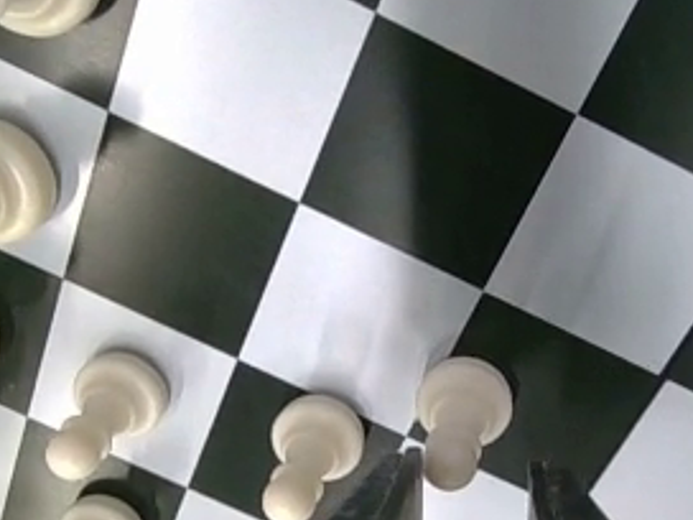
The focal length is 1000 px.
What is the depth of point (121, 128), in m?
0.151
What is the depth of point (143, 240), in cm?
16.0
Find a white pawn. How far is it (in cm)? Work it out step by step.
Location: (464, 414)
Endpoints: (419, 424), (508, 424)
Size in pixels = 508 − 419 = 89 px
Physical size ≈ 1.4 cm
Distance = focal length × physical size / size in pixels = 1000 × 1.4 / 89 = 15.7 cm
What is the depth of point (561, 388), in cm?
16.4
